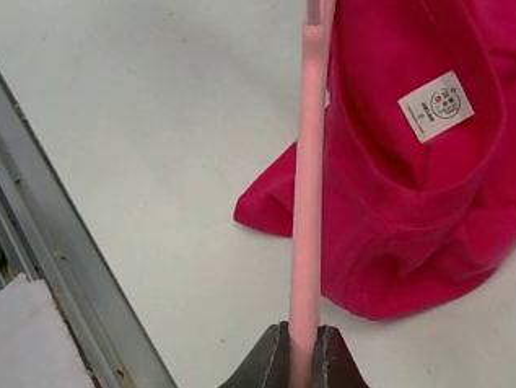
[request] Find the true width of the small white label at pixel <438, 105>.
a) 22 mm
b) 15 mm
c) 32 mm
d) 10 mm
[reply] c) 32 mm
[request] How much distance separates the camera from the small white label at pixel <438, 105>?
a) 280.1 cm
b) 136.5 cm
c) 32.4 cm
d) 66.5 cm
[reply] c) 32.4 cm
